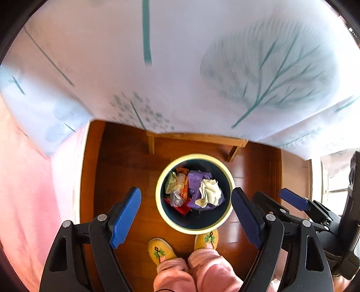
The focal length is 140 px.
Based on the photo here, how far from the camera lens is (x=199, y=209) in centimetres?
44.6

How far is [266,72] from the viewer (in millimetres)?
65

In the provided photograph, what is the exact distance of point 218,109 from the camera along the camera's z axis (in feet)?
0.391

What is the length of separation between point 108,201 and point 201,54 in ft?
2.320

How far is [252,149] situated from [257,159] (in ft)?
0.239

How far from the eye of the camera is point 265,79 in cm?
7.2

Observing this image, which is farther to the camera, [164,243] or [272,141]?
[164,243]

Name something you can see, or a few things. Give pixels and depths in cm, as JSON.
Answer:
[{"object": "patterned cloth", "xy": [180, 67], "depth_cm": 7.4}]

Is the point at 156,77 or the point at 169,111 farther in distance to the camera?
the point at 169,111

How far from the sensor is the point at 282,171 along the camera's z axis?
2.142ft

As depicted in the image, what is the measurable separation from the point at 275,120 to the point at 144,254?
750 mm

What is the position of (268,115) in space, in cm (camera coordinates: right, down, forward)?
(8.1, -3.8, 11.3)

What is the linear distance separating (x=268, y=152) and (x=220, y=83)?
0.834m

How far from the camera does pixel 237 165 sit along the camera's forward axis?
0.702 meters

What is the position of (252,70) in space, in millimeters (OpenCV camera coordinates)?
(43, -53, 67)

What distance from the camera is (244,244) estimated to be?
0.606 meters

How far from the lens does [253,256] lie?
23.36 inches

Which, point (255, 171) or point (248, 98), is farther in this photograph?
point (255, 171)
